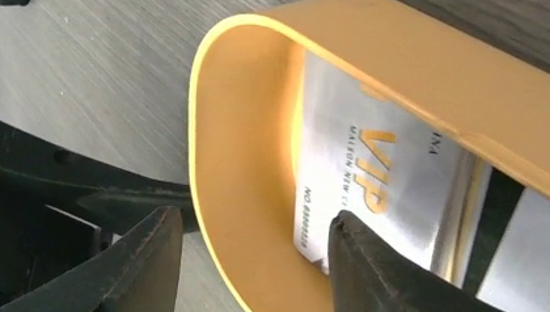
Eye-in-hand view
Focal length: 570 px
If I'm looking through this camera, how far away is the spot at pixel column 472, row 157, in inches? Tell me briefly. That's 5.1 inches.
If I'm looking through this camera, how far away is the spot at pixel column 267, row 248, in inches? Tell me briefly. That's 7.6 inches.
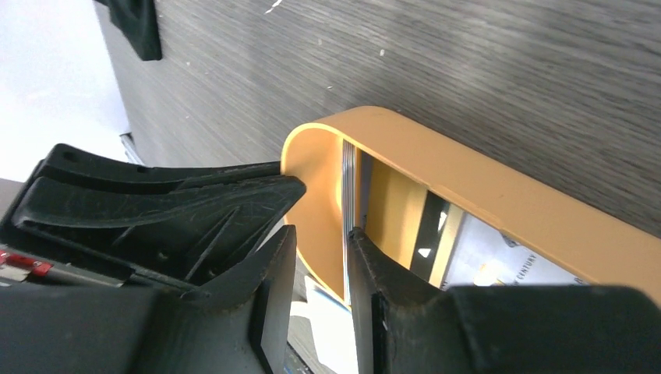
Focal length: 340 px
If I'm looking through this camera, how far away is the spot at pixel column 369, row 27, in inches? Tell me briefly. That's 6.1 inches.
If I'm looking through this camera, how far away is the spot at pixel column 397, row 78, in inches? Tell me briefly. That's 6.1 inches.
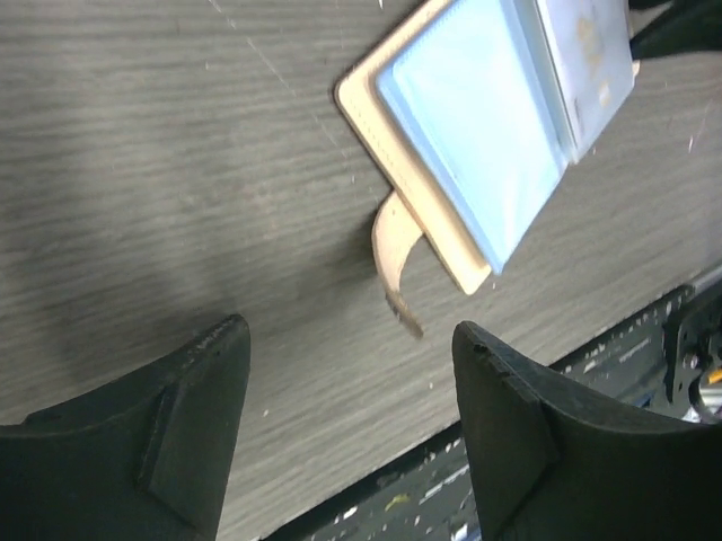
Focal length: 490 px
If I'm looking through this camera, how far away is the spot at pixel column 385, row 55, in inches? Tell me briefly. That's 6.3 inches.
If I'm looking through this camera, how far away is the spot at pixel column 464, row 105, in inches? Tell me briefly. That's 7.2 inches.
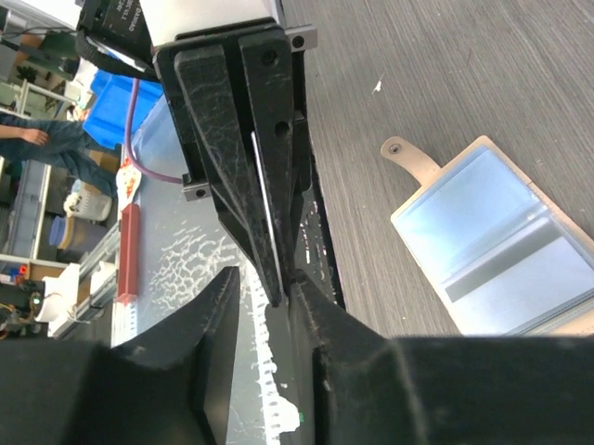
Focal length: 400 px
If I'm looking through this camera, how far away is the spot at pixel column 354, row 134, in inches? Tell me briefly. That's 17.1 inches.
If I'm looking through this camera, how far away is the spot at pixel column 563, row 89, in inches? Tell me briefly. That's 11.6 inches.
